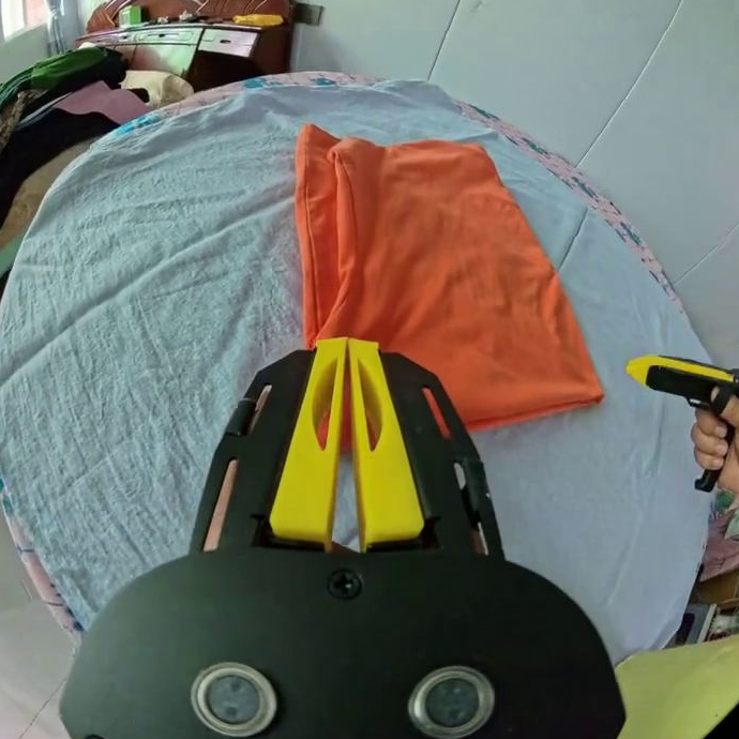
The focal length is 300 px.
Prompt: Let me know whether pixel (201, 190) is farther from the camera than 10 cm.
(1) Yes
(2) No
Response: (1)

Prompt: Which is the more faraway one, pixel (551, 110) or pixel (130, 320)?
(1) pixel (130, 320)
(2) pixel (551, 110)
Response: (2)

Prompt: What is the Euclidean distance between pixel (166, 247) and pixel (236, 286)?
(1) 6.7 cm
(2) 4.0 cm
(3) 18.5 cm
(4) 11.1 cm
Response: (4)

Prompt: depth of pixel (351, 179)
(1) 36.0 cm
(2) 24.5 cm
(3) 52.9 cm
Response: (1)

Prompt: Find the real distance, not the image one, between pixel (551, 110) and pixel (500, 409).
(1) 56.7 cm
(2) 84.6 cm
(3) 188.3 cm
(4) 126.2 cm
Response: (4)

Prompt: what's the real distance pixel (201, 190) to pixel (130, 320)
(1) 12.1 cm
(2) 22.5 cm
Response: (2)

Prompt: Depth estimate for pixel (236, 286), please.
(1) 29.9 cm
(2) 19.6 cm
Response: (1)

